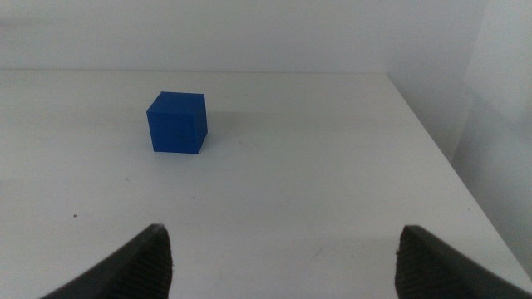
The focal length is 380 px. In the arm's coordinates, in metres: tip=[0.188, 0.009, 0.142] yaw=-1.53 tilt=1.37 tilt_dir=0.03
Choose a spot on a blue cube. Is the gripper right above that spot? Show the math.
Blue cube: at (176, 112)
Where the gripper would land: below the image
Gap right in the image ≈ -0.099 m
Gap up in the image ≈ 0.274 m
Image right, in the arm's axes = (cos(yaw), sin(yaw)) = (cos(-1.53), sin(-1.53)) = (0.041, -0.999)
Image up, in the arm's axes = (-sin(yaw), cos(yaw)) = (0.999, 0.041)
Move = gap right * image right + gap up * image up = -0.099 * (0.041, -0.999) + 0.274 * (0.999, 0.041) = (0.270, 0.110) m
New position = tip + move = (0.188, 0.009) + (0.270, 0.110) = (0.458, 0.119) m
Length of the move = sqrt(0.270^2 + 0.110^2) = 0.292 m
Lined up (within 0.02 m)? 0.292 >= 0.02, so no
